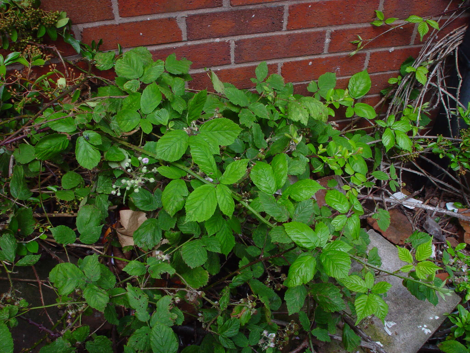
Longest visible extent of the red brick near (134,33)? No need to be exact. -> 0.20 m.
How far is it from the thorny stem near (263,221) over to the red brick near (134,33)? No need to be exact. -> 0.47 m.
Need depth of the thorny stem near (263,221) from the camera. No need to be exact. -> 0.60 m.
